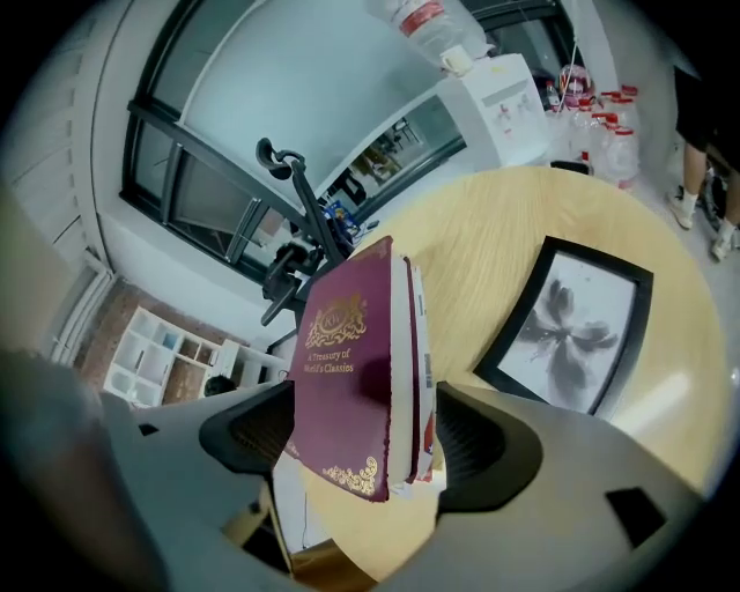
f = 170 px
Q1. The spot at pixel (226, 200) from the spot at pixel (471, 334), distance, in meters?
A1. Around 1.883m

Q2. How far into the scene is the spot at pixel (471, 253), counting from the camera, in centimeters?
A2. Around 19.3cm

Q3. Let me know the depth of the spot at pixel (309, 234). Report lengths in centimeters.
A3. Around 125.7cm

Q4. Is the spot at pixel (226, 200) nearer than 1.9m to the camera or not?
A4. Yes

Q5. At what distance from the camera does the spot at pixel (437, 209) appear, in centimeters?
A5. Around 26.8cm

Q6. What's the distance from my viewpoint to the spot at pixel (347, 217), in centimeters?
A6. Around 112.9cm

